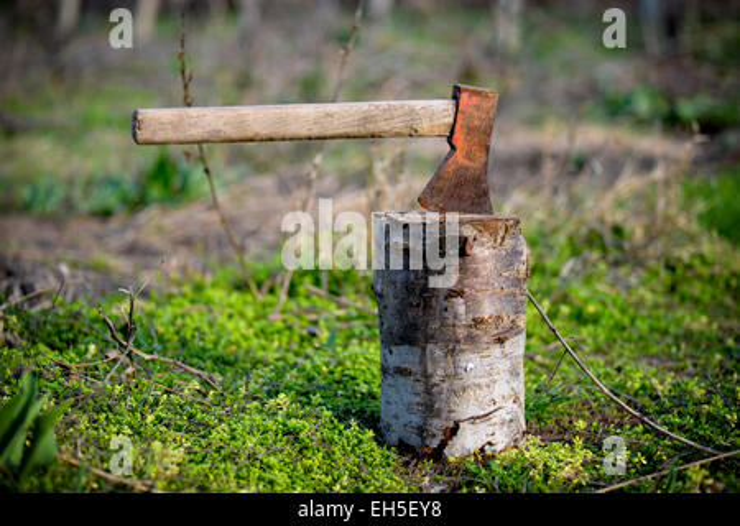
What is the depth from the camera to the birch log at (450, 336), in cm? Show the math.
Opposite edges: (461, 214), (459, 456)
Real size parallel to the image plane ≈ 27.3 cm
Size in the image = √((461 - 459)² + (456 - 214)²) = 242 px
Focal length ≈ 2000 px
Distance = focal length · real size / size in the image = 2000 · 27.3 / 242 = 225.6 cm
